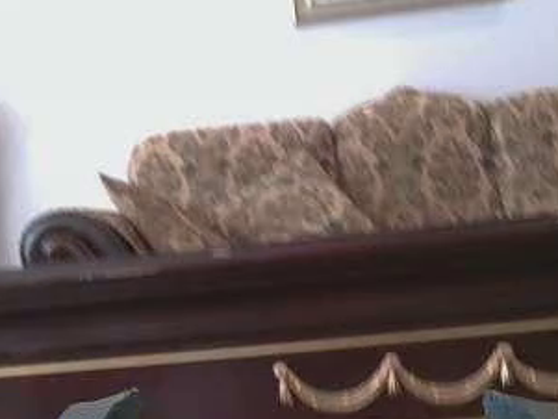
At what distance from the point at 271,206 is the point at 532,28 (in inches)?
49.98

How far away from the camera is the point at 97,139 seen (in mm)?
2950

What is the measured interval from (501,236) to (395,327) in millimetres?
136

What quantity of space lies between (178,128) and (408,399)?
2045 mm

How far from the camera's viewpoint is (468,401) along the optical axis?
2.324 ft

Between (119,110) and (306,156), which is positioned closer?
(306,156)

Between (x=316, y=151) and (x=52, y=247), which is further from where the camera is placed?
(x=316, y=151)

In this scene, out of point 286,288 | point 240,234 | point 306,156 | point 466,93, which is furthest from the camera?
point 466,93

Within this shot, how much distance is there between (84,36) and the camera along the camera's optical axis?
297.3cm

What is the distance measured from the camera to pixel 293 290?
2.368 feet

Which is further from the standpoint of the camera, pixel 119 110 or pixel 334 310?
pixel 119 110

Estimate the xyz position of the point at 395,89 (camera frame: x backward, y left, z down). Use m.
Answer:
(-2.667, -0.426, -0.435)

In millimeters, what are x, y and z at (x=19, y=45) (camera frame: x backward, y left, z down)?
(-3005, 1068, -674)

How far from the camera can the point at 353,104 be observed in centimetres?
282.9

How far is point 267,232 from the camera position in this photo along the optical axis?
2.20 meters

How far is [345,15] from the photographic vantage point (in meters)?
2.85

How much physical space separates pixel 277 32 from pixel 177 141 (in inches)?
25.00

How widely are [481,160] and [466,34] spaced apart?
0.60 m

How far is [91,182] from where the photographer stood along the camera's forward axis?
2.93 meters

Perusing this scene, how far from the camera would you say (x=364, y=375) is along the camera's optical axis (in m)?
0.72

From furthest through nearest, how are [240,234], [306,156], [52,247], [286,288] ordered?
[306,156] → [240,234] → [52,247] → [286,288]

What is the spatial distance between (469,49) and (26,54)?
1.78 metres

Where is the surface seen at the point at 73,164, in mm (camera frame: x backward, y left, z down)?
(-2957, 836, -183)
